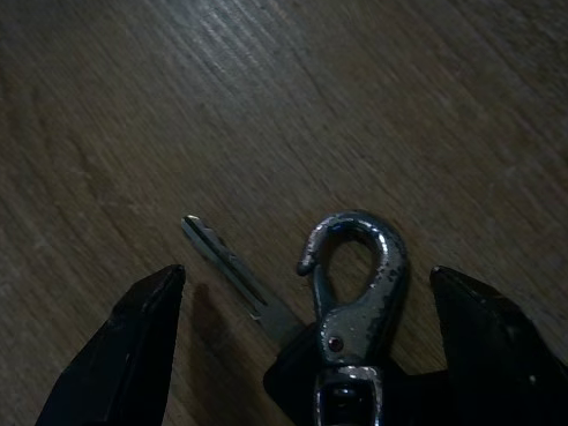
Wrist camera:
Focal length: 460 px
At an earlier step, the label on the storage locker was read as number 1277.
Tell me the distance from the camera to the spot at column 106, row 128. 13.3 cm
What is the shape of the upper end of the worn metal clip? A curved hook
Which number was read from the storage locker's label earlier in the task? The number read from the storage locker's label was 1277.
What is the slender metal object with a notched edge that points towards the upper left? It is a key.
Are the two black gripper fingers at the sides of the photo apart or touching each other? The two gripper fingers are apart.
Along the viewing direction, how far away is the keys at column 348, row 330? 11.3 cm
